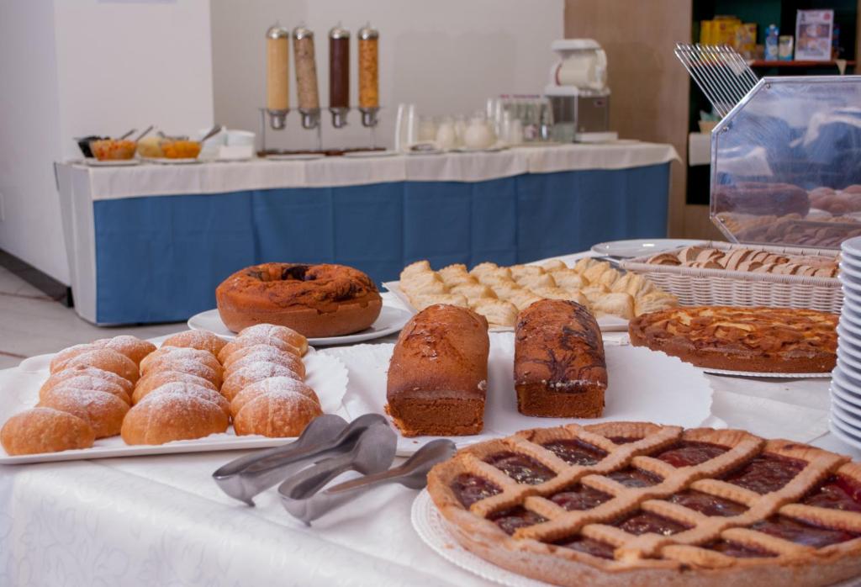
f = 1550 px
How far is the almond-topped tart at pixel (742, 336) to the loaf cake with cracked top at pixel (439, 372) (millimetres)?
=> About 412mm, straight-line.
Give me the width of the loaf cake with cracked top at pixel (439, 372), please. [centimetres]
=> Close to 9.5cm.
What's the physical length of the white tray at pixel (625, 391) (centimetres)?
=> Probably 37.2cm.
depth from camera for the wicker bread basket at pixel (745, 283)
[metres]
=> Close to 1.968m.
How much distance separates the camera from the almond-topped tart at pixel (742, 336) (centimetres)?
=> The almond-topped tart at pixel (742, 336) sits about 173.5cm away.
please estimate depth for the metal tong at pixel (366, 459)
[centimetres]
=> The depth is 135.1cm.
